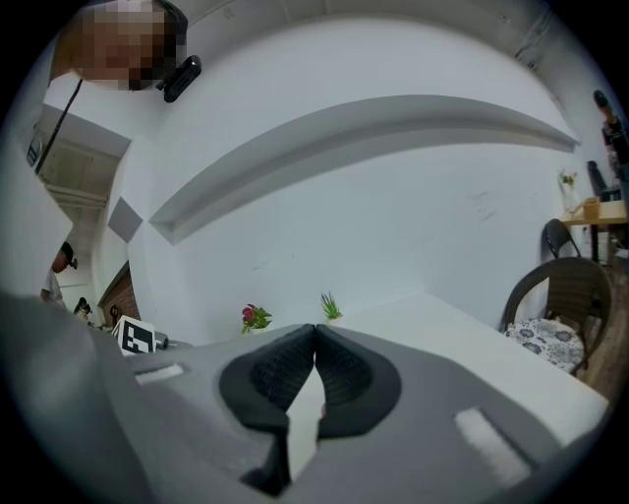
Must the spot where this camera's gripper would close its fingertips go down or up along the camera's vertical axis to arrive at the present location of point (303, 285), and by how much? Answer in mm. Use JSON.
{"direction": "down", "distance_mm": 87}

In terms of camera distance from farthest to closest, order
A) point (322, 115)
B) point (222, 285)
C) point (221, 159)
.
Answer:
point (222, 285)
point (221, 159)
point (322, 115)

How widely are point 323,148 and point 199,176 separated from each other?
553mm

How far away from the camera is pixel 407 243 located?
50.6 centimetres

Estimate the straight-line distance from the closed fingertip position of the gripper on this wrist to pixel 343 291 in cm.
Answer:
46.5

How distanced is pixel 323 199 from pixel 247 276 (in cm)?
46.1

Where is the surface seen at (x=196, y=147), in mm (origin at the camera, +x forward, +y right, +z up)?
(496, -562, 483)

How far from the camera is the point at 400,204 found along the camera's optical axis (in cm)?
51.0

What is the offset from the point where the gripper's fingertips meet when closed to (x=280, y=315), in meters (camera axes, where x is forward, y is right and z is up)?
(0.483, -0.144, -0.223)

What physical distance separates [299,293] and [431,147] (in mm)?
864

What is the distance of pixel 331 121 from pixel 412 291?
722 millimetres

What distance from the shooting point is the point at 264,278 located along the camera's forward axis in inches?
23.64

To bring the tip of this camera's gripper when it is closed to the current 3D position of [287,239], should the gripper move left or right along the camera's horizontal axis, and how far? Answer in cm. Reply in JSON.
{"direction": "left", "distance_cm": 10.8}

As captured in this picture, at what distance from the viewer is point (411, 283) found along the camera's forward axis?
50.2cm

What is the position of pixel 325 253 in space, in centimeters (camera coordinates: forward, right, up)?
(55.7, 3.6, -1.2)

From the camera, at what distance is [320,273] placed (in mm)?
561

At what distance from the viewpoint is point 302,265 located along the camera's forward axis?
1.880ft

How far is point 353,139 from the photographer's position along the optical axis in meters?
0.54

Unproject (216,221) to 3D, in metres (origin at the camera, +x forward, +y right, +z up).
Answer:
(0.649, -0.493, 0.140)

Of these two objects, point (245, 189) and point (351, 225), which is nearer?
point (351, 225)

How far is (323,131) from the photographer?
0.51m

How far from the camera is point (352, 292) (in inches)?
21.27

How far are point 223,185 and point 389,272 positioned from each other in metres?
0.84

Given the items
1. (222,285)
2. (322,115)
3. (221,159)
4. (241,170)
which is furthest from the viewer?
(222,285)

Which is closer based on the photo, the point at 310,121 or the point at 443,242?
the point at 310,121

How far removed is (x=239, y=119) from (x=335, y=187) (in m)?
0.50

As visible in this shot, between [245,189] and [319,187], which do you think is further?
[245,189]
